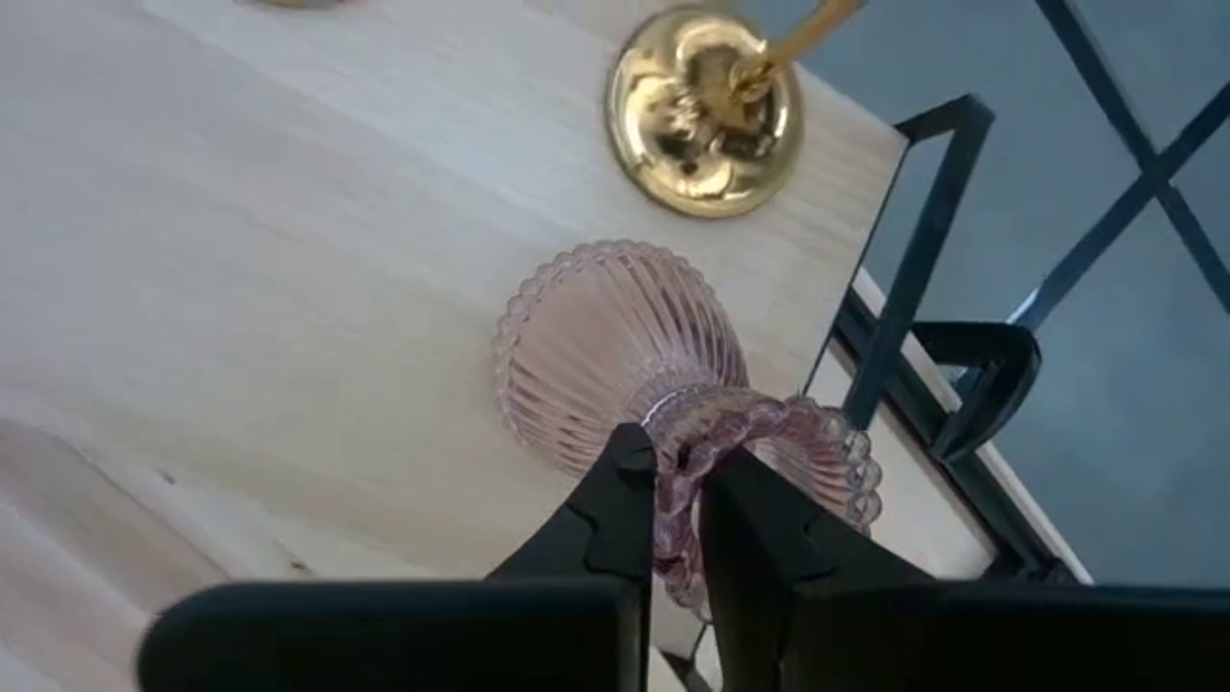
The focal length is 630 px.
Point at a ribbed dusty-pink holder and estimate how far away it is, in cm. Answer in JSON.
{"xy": [617, 343], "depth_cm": 14.5}
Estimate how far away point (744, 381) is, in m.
0.143
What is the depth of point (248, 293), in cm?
16.8
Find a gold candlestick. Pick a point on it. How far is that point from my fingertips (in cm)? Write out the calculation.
Where the fingertips would meet: pixel (677, 453), depth ≈ 10.9 cm
Gold candlestick: pixel (702, 97), depth ≈ 18.7 cm
Forward = object depth − fingertip depth = 18.7 − 10.9 = 7.8 cm
Right of the fingertips ≈ 1.5 cm
Down from the fingertips ≈ -9.3 cm
Total distance = √(forward² + right² + down²) = √(7.8² + 1.5² + (-9.3)²) = 12.2 cm
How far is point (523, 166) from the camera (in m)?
0.187
